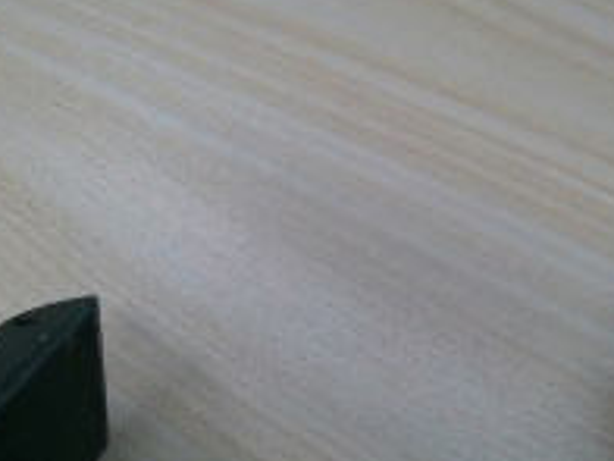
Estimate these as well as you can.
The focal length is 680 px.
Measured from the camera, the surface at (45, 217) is 122 mm away.
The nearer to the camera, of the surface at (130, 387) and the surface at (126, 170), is the surface at (130, 387).
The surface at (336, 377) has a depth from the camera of 105 mm.
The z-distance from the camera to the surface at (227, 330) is 110 mm.
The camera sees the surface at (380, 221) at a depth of 121 mm.
